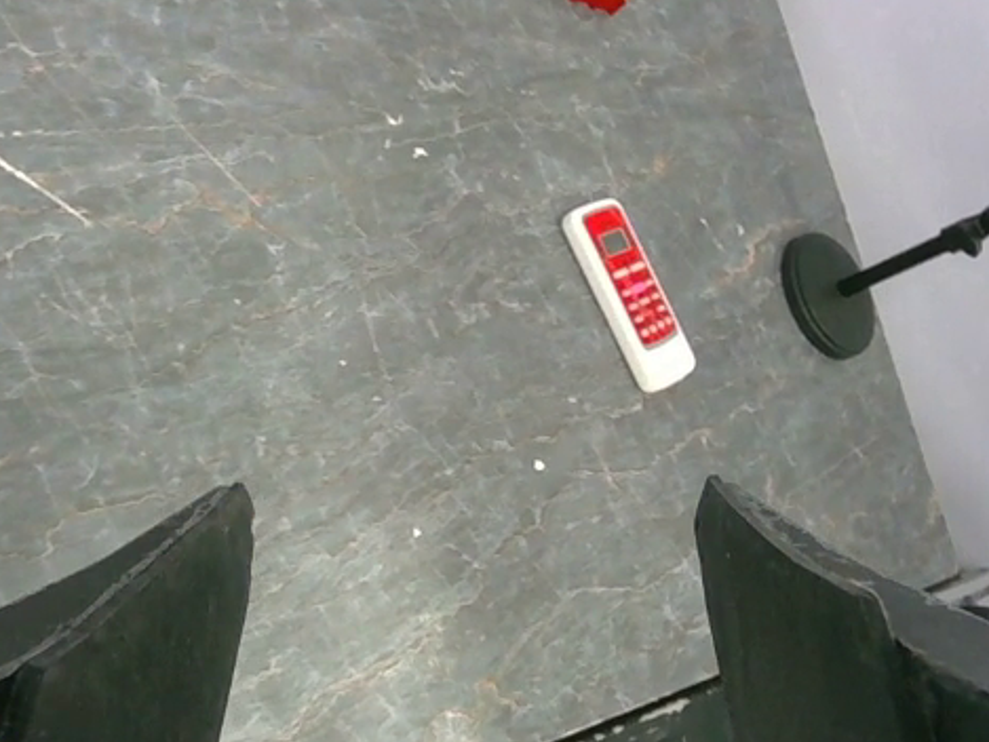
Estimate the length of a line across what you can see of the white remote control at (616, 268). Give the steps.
Actual size ≈ 13.4 cm
Endpoints: (586, 204), (672, 383)
Apparent size = √((672 - 586)² + (383 - 204)²) = 199 px
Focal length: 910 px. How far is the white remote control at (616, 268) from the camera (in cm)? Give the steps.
Depth = focal length · actual size / apparent size = 910 · 13.4 / 199 = 61.3 cm
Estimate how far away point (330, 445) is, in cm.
46.0
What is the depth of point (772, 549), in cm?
11.2
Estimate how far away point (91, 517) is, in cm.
38.1
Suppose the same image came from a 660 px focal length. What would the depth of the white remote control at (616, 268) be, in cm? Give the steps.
Depth = focal length · actual size / apparent size = 660 · 13.4 / 199 = 44.4 cm
